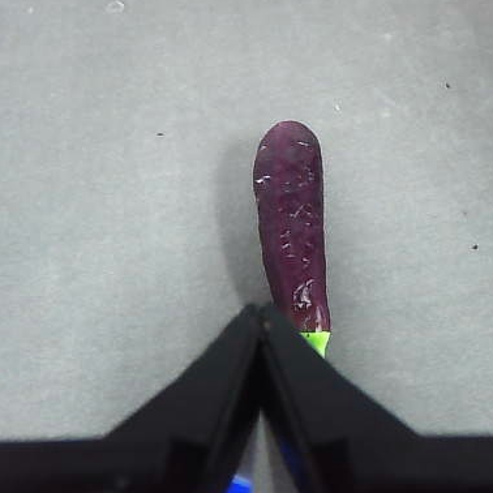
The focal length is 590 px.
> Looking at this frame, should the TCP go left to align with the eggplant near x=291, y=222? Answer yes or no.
no
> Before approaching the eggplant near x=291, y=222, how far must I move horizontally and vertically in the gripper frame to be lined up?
Go 0.7 inches to the right and 2.2 inches down.
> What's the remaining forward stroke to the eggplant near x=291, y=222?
Close to 8.1 inches.
